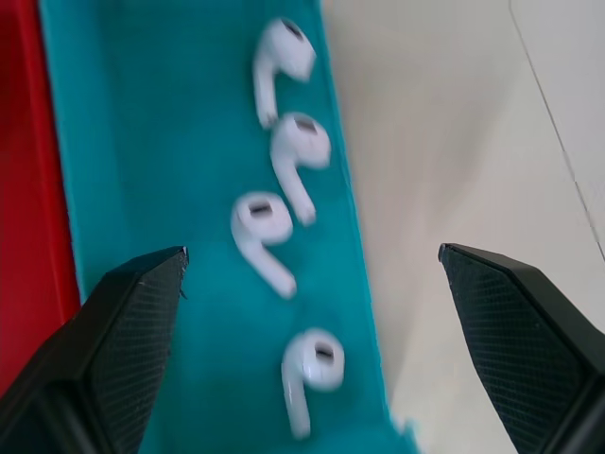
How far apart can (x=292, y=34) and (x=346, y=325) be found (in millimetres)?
137

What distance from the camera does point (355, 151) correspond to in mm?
186

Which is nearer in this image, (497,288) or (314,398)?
(497,288)

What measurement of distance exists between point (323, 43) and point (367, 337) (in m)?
0.145

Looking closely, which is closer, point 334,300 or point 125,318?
point 125,318

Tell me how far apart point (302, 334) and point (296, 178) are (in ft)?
0.227

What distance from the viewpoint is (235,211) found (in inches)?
5.98

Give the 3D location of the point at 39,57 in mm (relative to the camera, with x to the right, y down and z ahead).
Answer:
(-78, -52, 111)

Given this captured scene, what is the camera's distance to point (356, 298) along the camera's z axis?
175 millimetres

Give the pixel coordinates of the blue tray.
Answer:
(170, 142)

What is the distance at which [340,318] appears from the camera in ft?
0.564

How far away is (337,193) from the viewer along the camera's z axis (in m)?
0.180

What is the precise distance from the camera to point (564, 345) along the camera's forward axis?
5.9 cm

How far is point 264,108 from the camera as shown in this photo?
169 millimetres

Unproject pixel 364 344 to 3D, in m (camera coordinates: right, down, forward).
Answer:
(0.030, 0.053, 0.171)

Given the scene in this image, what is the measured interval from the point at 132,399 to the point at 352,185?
0.454 feet

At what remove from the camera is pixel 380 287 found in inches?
6.96
